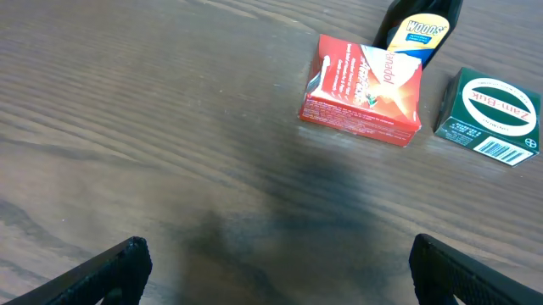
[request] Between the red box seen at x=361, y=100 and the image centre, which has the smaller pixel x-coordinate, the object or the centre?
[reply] the centre
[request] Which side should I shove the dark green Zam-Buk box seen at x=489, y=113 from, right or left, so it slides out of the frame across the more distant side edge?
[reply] right
